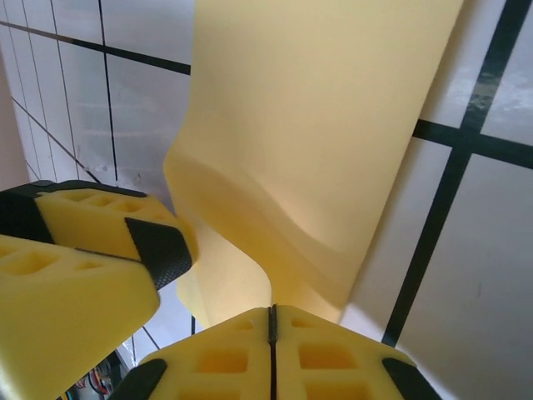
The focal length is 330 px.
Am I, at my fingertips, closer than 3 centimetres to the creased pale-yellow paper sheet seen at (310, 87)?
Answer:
Nope
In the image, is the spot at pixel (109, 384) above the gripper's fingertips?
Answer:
Nope
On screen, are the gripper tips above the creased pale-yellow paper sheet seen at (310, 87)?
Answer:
Nope
